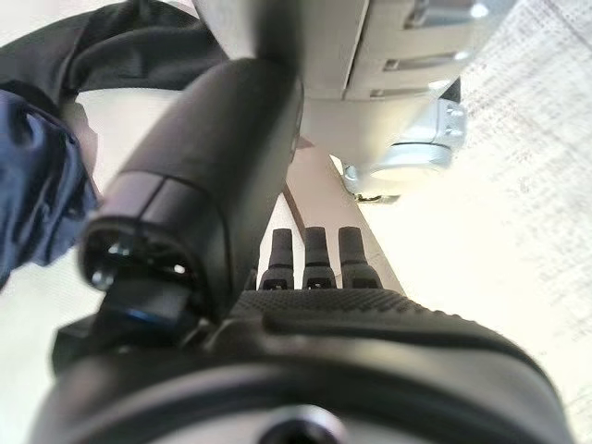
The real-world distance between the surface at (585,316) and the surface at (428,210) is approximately 34.6 centimetres.
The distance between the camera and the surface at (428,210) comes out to 60.5 centimetres.
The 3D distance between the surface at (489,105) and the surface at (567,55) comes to 15.9 centimetres.
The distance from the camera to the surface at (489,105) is 56.7 centimetres.
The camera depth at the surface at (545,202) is 53.8 centimetres.
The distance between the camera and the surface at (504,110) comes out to 55.9 centimetres.
